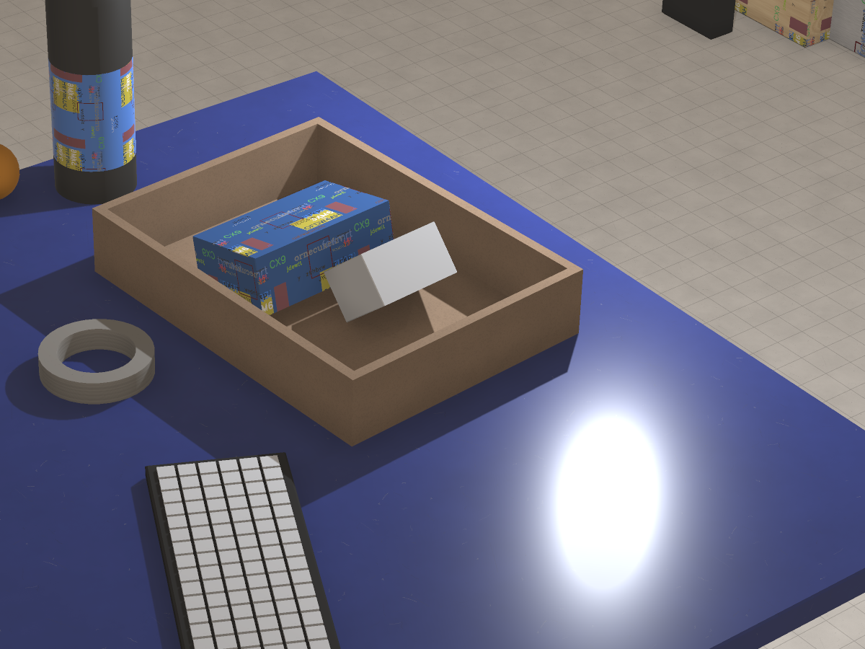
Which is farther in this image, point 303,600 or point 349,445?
point 349,445

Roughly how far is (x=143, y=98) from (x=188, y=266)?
2.08 metres

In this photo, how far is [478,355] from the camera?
2613mm

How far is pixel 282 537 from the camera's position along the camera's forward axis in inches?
94.15

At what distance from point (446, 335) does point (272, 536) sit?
0.29 m

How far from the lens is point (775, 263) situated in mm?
4299

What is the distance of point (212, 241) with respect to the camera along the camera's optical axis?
106.28 inches

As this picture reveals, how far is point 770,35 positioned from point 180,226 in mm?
2351

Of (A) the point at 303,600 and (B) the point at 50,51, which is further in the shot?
(B) the point at 50,51

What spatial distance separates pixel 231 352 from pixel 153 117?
205.4cm

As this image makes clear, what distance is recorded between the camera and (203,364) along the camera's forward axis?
8.676ft

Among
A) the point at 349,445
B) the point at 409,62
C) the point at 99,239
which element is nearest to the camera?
the point at 349,445

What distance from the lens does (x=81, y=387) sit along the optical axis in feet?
8.44

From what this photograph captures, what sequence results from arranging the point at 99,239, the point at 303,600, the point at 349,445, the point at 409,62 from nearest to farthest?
the point at 303,600 → the point at 349,445 → the point at 99,239 → the point at 409,62

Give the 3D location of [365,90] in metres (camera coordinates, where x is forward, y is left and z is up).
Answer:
(4.740, 0.116, 0.408)

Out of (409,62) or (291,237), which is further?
(409,62)

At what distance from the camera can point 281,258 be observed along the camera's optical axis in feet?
8.76

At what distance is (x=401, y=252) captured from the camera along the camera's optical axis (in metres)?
2.67

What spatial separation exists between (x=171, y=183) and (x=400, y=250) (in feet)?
0.89

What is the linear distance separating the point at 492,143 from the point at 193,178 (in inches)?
72.02

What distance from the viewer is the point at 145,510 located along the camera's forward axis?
96.30 inches

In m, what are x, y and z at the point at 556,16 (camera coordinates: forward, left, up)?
(4.999, -0.229, 0.565)

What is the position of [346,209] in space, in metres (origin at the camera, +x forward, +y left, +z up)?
(2.739, 0.087, 0.116)
